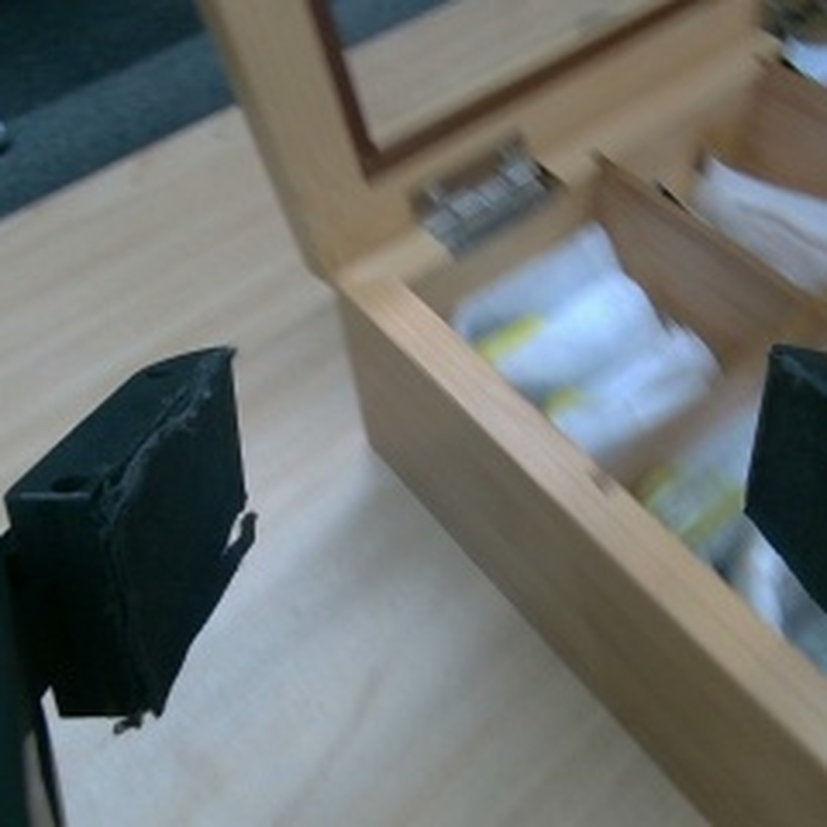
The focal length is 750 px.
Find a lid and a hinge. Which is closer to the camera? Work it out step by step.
Lid: pixel (384, 105), depth ≈ 34.1 cm
Hinge: pixel (470, 205), depth ≈ 19.2 cm
Comparison: 19.2 < 34.1
Closer to the camera: hinge
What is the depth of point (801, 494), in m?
0.078
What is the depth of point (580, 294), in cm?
20.6
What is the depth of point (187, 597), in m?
0.072
